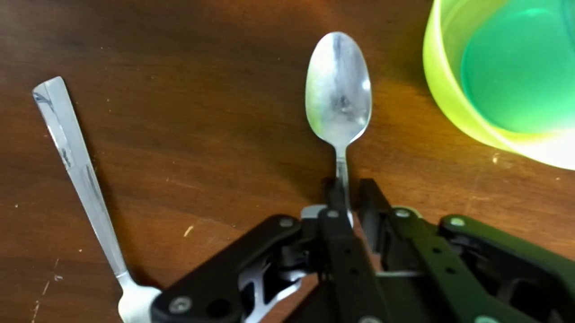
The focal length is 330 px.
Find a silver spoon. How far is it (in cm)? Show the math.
Location: (338, 85)
Endpoints: (312, 128), (365, 128)
Size in the image = 365 - 312 = 53 px
Real size ≈ 2.7 cm
Distance from the camera = focal length * real size / size in the image = 330 * 2.7 / 53 = 16.8 cm
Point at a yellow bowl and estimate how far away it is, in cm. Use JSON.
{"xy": [458, 16], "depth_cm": 17.2}
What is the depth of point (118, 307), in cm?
17.7
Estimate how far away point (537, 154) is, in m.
0.131
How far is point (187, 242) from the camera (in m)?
0.177
